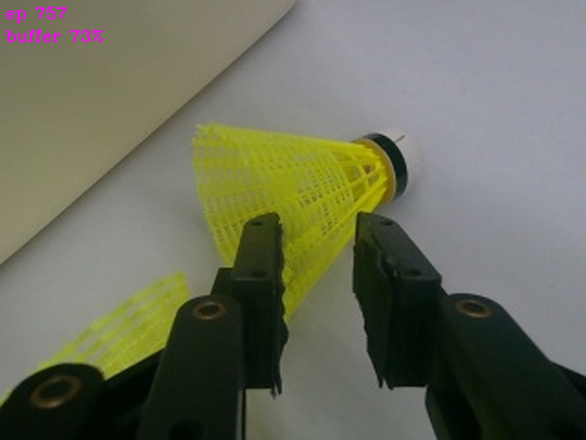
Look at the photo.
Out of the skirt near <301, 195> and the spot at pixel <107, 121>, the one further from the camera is the spot at pixel <107, 121>.
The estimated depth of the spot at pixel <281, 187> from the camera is 11 centimeters.
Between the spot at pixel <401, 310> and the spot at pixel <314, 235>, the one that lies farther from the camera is the spot at pixel <314, 235>.
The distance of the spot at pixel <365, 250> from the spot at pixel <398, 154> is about 6 centimeters.
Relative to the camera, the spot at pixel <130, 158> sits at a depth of 17 centimeters.
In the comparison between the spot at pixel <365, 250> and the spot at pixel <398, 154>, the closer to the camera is the spot at pixel <365, 250>.
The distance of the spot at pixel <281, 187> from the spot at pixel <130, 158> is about 9 centimeters.
